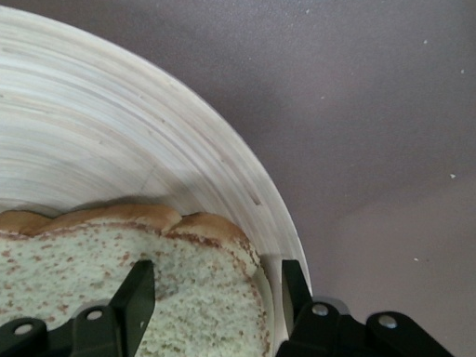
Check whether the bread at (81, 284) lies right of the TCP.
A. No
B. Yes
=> A. No
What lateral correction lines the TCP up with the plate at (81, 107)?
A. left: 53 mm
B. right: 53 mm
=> A. left: 53 mm
